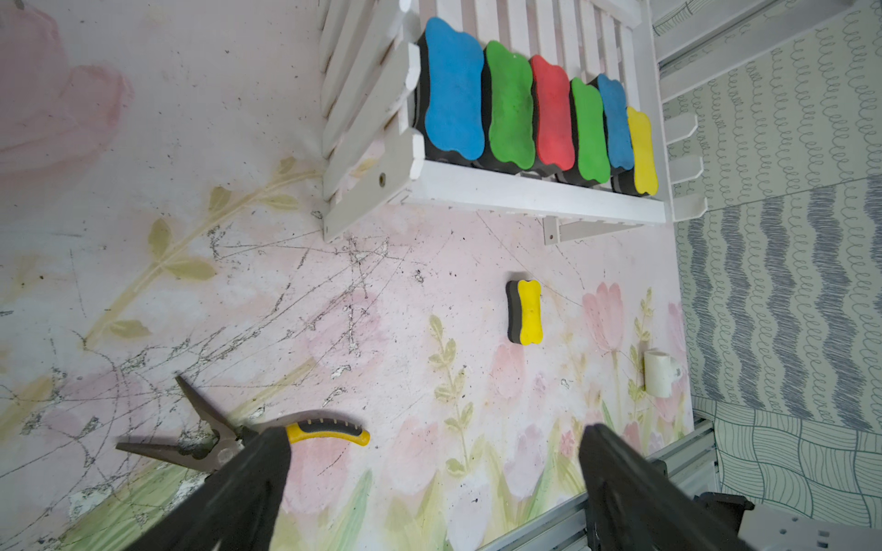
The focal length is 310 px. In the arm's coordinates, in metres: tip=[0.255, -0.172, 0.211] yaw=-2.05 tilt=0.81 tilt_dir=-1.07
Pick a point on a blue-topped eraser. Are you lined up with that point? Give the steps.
Blue-topped eraser: at (620, 150)
Going straight down, the gripper lands at: (319, 369)
Gap right in the image ~ 0.190 m
Gap up in the image ~ 0.162 m
Image right, in the arm's axes = (cos(yaw), sin(yaw)) = (cos(-2.05), sin(-2.05)) = (-0.461, -0.887)
Image up, in the arm's axes = (-sin(yaw), cos(yaw)) = (0.887, -0.461)
Move = gap right * image right + gap up * image up = 0.190 * (-0.461, -0.887) + 0.162 * (0.887, -0.461) = (0.056, -0.243) m
Goal = tip + move = (0.255, -0.172) + (0.056, -0.243) = (0.311, -0.415) m
Distance to move = sqrt(0.056**2 + (-0.243)**2) = 0.249 m
Lined up (within 0.02 m)? 0.249 >= 0.02, so no
